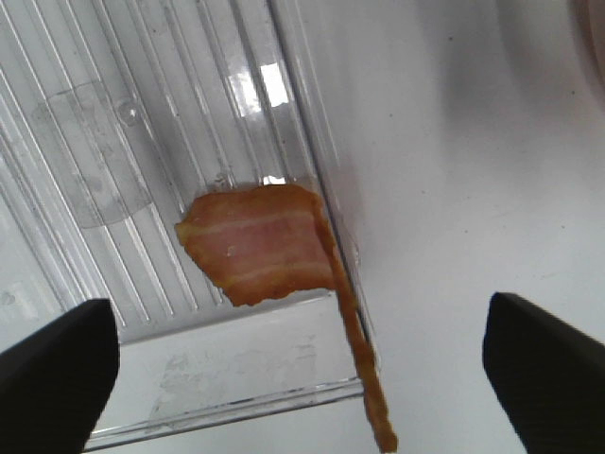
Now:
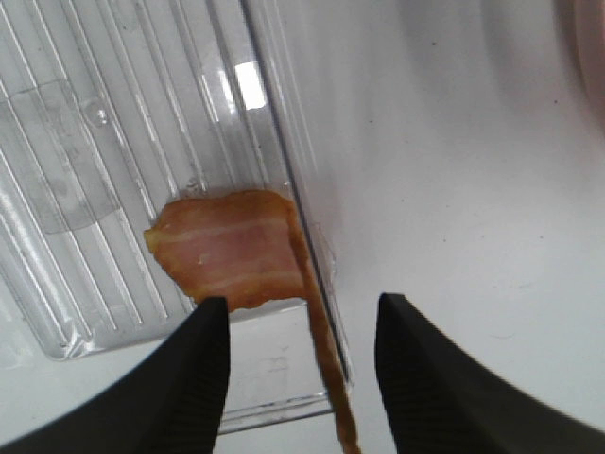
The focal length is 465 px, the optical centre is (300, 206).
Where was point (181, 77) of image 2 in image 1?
[208, 76]
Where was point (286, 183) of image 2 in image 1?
[309, 177]
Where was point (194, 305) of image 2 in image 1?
[222, 296]
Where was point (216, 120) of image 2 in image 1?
[242, 117]
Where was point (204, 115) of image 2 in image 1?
[230, 113]
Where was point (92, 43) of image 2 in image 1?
[124, 46]
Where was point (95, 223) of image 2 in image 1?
[128, 218]
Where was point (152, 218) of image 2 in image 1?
[182, 211]
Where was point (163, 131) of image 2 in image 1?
[191, 129]
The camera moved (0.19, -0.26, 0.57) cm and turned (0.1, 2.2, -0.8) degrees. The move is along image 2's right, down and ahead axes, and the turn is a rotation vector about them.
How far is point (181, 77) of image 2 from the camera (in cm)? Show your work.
In image 1: (208, 76)
Lens distortion: small
With the camera's turn undone = (208, 76) rotated by (-0.1, -2.2, 0.8) degrees = (191, 74)
Shift in x = 191 - 181 = 10 px
Pixels from centre = 191 - 300 = -109 px
Depth = (focal length * move right - pixels from centre * move ahead) / shift = (465 * 0.19 - (-109) * 0.57) / 10 = (88.35 - (-62.13)) / 10 = 150.48 / 10 = 15.0 cm
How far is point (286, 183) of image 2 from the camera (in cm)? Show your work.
In image 1: (309, 177)
Lens distortion: small
With the camera's turn undone = (309, 177) rotated by (-0.1, -2.2, 0.8) degrees = (292, 178)
Shift in x = 292 - 286 = 6 px, too small to triangulate
Depth by eye ≈ 17.1 cm
